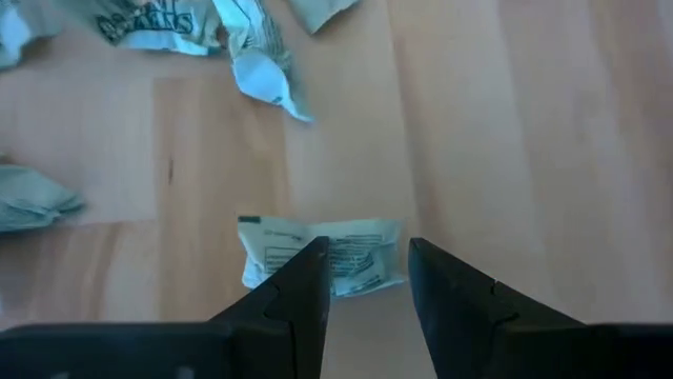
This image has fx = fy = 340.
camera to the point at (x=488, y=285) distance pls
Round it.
7 centimetres
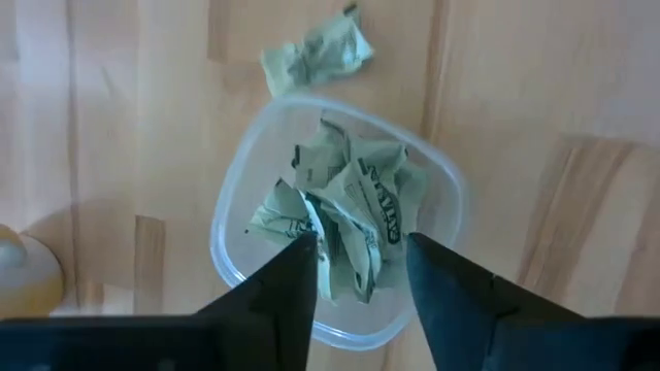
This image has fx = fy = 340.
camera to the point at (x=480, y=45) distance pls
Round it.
15 centimetres
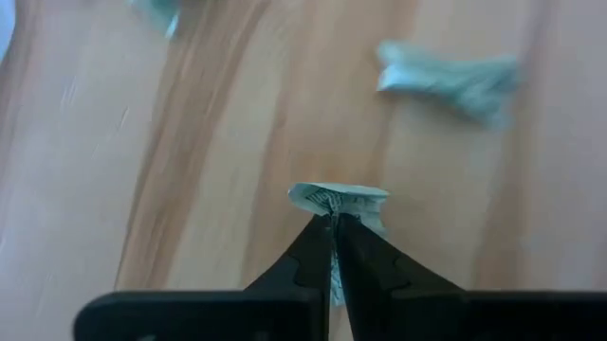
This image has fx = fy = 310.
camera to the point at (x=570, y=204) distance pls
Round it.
12 centimetres
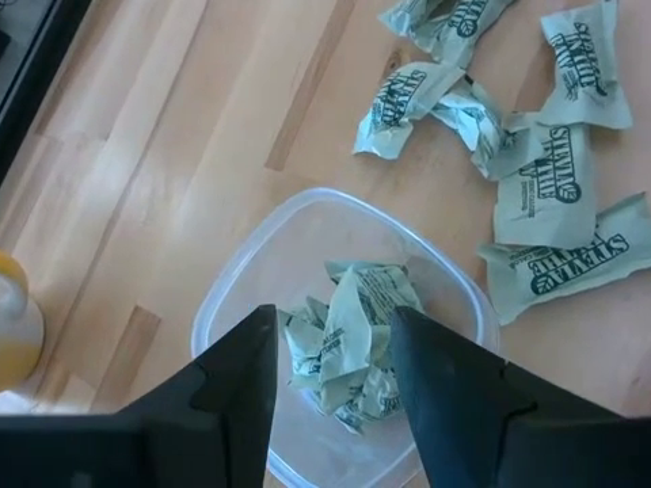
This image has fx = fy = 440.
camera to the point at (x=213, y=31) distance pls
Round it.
28 centimetres
